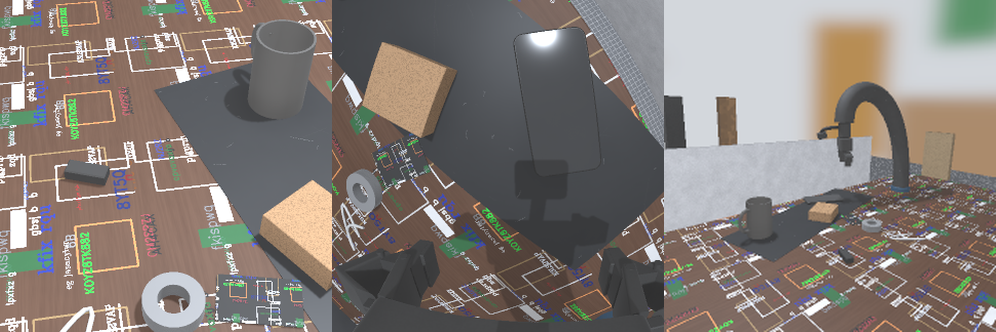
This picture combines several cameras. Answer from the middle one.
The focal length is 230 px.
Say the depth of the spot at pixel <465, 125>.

0.266 meters

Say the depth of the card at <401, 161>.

0.296 meters

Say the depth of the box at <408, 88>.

0.230 meters

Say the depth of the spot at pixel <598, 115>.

0.234 meters

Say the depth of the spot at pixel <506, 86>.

0.243 meters

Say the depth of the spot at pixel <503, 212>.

0.291 meters

